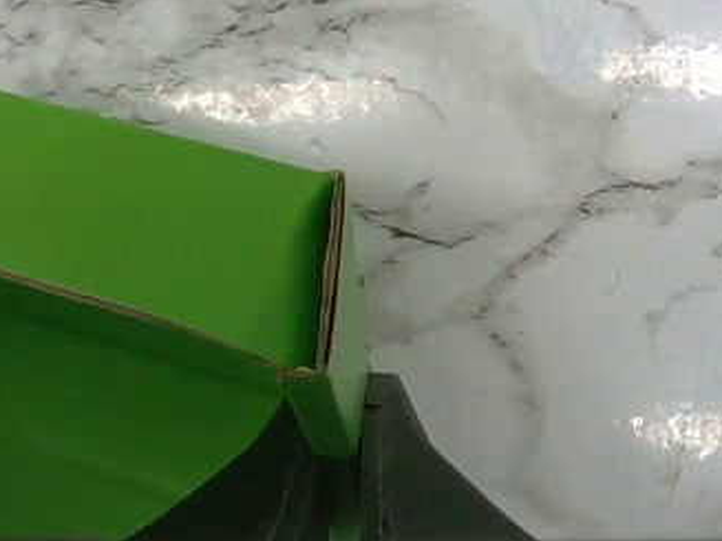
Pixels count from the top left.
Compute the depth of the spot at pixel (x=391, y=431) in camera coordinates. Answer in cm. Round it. 11 centimetres
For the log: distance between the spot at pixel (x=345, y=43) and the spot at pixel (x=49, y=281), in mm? 101 millimetres
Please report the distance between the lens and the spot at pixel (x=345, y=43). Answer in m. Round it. 0.17 metres
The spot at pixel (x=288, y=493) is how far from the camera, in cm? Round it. 9 centimetres
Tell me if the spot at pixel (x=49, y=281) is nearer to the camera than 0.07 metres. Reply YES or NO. NO
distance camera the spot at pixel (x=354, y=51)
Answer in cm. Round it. 17 centimetres
